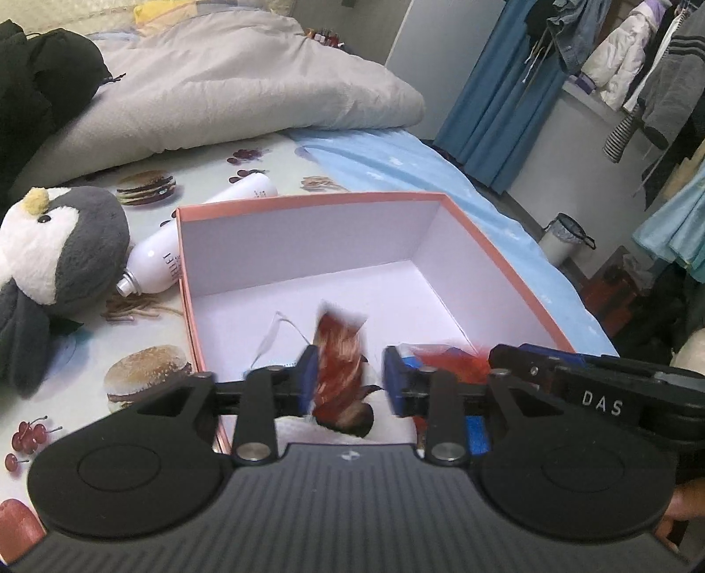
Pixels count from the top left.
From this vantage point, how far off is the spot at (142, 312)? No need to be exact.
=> 12 inches.
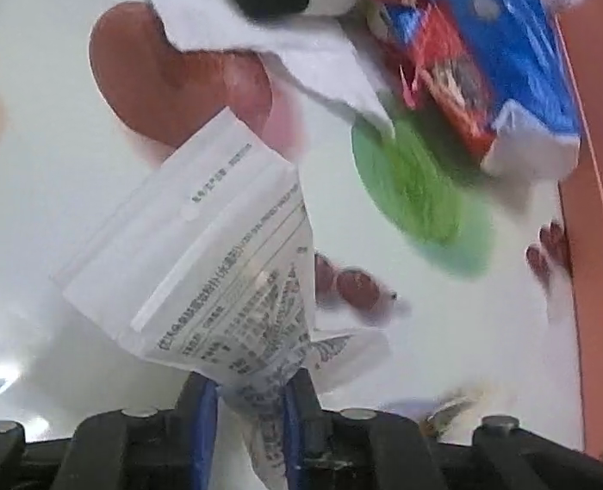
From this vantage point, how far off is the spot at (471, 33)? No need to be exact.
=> 14 inches.
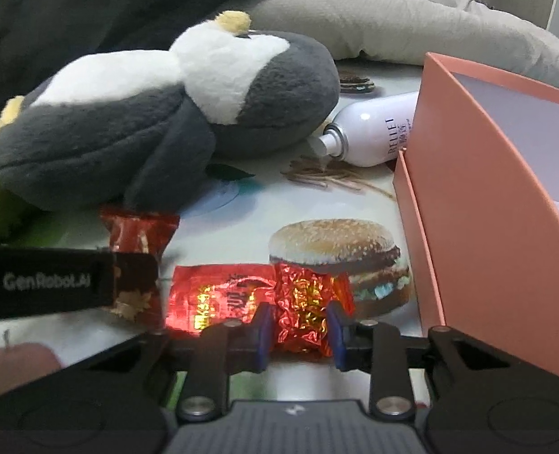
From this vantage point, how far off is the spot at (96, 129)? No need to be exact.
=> 7 inches.
